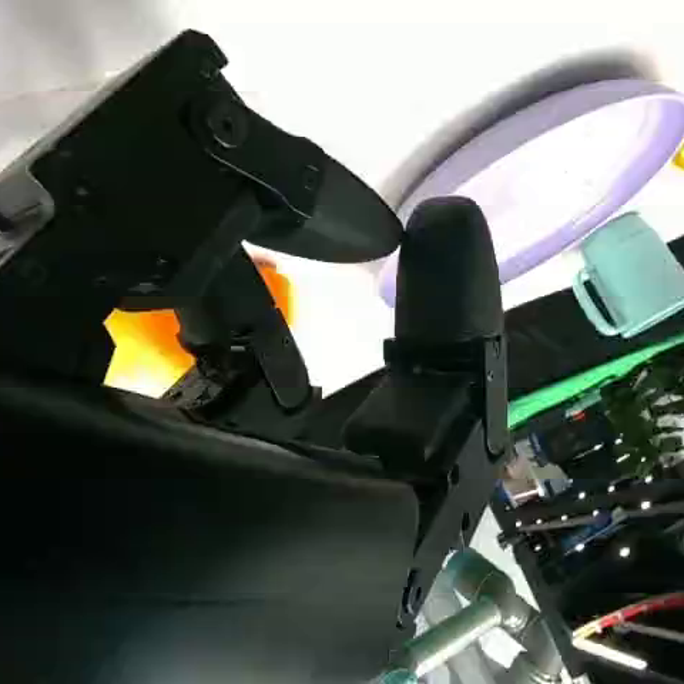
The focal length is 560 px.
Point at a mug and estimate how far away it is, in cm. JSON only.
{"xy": [631, 270], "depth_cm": 48.9}
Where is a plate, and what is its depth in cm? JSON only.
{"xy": [567, 157], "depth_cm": 31.6}
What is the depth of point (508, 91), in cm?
23.6
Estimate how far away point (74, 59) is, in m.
0.14
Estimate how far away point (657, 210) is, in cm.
54.1
